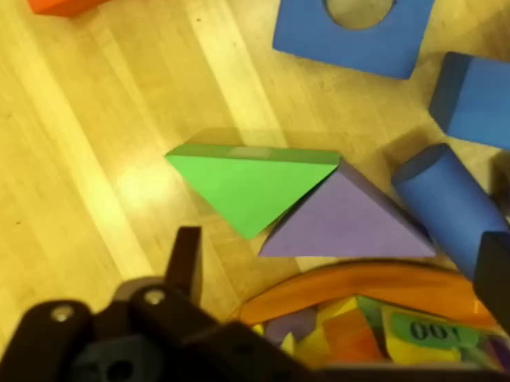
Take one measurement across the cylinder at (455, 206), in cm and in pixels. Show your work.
Physical span ≈ 3.5 cm
Endpoints: (426, 230), (481, 187)
Apparent span = √((481 - 426)² + (230 - 187)²) = 70 px
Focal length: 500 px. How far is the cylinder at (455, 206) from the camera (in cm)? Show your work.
Depth = focal length × physical span / apparent span = 500 × 3.5 / 70 = 25.0 cm
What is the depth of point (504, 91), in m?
0.226
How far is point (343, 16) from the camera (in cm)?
29.3
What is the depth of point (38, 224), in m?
0.381
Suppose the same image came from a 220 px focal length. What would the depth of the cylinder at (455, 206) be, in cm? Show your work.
Depth = focal length × physical span / apparent span = 220 × 3.5 / 70 = 11.0 cm
